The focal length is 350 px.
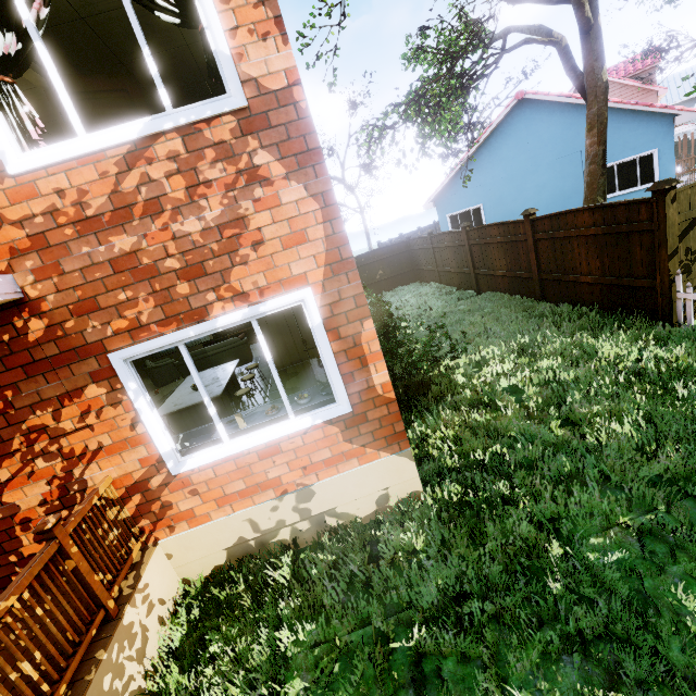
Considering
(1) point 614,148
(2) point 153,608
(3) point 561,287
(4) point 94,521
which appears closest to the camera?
(4) point 94,521

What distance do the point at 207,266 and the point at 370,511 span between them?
3276 mm

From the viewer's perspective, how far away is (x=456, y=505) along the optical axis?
12.9ft

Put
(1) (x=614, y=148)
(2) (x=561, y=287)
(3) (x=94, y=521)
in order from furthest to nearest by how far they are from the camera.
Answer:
(1) (x=614, y=148) → (2) (x=561, y=287) → (3) (x=94, y=521)

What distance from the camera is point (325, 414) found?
3.76m

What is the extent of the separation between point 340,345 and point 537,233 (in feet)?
24.6

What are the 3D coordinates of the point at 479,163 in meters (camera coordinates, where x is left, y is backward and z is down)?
(-6.73, -17.88, -9.47)

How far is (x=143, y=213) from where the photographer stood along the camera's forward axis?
3049mm

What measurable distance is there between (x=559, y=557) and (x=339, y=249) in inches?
133

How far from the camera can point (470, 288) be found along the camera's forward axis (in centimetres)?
1316

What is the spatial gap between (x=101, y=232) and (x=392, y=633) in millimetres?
4265

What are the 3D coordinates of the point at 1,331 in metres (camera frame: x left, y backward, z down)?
(3.09, -3.11, -0.15)

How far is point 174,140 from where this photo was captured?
2.95m

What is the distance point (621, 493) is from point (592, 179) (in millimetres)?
8625

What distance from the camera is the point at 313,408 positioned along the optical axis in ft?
12.7

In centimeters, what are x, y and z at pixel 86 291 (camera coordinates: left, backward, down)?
(235, -313, -50)

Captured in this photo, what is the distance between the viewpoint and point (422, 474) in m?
4.50

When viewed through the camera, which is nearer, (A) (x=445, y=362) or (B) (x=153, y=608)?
(B) (x=153, y=608)

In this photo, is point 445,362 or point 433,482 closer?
point 433,482

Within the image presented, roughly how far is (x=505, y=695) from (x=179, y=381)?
10.5 m

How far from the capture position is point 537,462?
4.01 m

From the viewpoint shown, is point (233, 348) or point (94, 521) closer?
point (94, 521)

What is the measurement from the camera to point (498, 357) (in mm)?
7047
